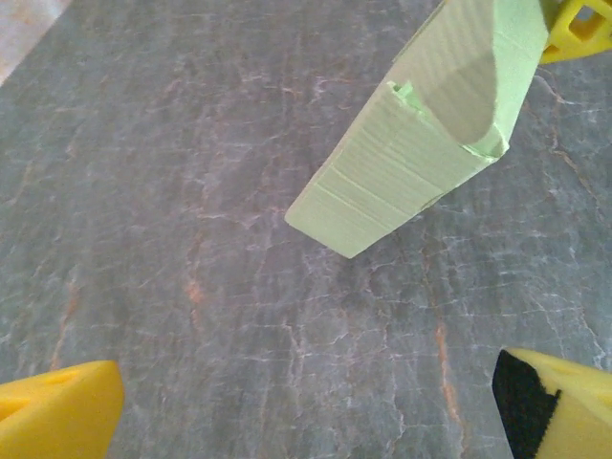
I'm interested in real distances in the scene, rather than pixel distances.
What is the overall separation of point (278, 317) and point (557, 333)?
0.17 metres

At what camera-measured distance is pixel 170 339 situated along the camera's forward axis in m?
0.26

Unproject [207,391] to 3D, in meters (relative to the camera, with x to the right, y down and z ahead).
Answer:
(-0.060, 0.103, 0.239)

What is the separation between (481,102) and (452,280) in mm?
180

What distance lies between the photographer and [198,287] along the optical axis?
0.893 ft

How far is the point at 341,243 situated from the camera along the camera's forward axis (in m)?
0.18

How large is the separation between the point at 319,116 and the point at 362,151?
20.4 centimetres

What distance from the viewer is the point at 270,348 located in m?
0.24

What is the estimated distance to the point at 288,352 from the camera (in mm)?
241

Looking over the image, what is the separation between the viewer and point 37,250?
12.36 inches

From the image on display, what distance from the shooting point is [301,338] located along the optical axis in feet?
0.80

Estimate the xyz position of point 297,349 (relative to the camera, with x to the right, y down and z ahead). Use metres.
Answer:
(-0.002, 0.076, 0.241)

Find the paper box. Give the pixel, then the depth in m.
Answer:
[421, 143], 0.115 m

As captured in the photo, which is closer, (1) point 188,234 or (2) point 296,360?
(2) point 296,360

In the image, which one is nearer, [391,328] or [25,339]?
[391,328]

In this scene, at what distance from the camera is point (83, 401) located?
77mm

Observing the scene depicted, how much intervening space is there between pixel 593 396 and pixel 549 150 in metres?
0.25

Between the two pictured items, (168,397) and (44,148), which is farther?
(44,148)
